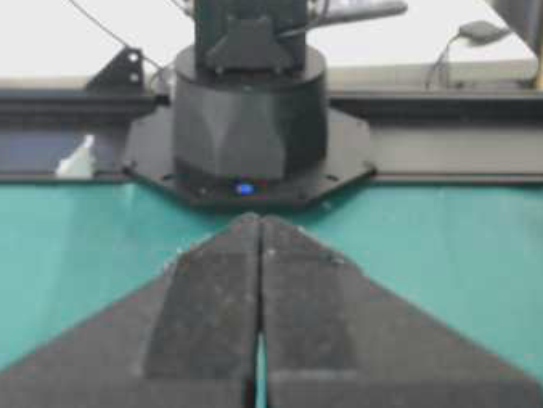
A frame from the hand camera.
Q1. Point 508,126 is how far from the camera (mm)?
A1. Maybe 947 millimeters.

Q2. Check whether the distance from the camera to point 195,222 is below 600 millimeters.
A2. No

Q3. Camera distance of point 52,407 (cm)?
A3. Looks like 8.8 centimeters.

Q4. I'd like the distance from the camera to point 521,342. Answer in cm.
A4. Roughly 65.2 centimeters from the viewpoint.

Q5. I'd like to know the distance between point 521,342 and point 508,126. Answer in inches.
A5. Roughly 13.3 inches in a straight line.

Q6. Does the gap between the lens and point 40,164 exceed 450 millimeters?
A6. Yes

